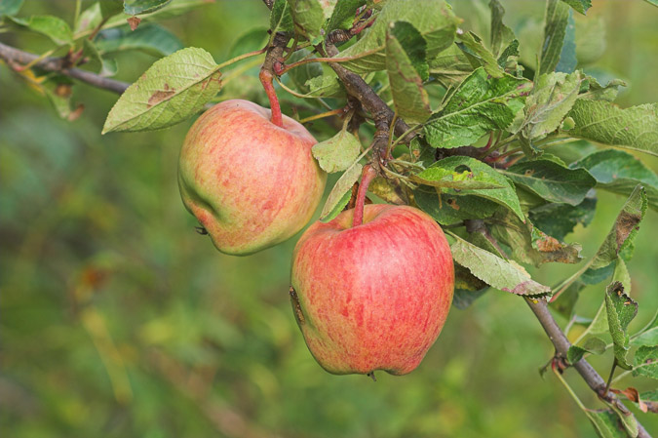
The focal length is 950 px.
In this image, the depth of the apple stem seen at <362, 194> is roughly 408 mm.
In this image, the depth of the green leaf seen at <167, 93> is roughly 405 mm.
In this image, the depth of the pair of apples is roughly 387 mm.
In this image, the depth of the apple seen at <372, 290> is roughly 384 mm.
